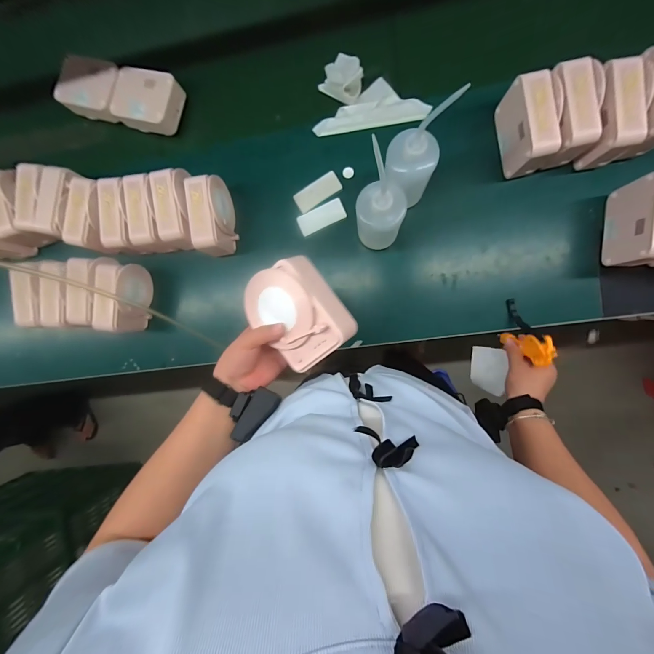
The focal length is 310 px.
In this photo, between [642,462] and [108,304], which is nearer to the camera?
[108,304]

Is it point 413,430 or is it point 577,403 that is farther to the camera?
point 577,403

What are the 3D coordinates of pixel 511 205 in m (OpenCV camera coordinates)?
(0.340, -0.223, 0.574)

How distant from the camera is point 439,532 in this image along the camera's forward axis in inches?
7.48

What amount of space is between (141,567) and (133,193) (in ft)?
1.885

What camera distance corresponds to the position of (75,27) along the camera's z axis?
72.0cm

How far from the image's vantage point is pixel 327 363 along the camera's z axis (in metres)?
1.266

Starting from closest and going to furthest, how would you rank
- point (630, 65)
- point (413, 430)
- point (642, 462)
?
point (413, 430)
point (630, 65)
point (642, 462)

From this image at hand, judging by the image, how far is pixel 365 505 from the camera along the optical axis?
19.8 cm

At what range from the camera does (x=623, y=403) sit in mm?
1270

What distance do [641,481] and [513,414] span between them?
127.7cm

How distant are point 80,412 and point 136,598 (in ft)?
6.062

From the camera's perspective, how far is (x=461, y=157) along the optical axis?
0.602m

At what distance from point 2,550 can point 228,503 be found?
1.250 meters

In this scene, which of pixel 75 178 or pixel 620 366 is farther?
pixel 620 366

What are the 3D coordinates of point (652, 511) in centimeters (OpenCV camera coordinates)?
(126.9, 72.1, 121.0)

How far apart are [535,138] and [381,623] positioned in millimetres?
610

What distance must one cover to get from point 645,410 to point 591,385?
0.181 meters

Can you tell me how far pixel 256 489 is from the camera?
214 millimetres

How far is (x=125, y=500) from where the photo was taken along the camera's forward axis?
359 mm

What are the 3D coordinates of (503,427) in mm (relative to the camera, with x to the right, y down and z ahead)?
(291, 165, 513)

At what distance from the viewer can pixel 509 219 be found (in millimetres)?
571

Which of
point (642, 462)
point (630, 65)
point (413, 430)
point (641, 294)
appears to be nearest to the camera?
point (413, 430)
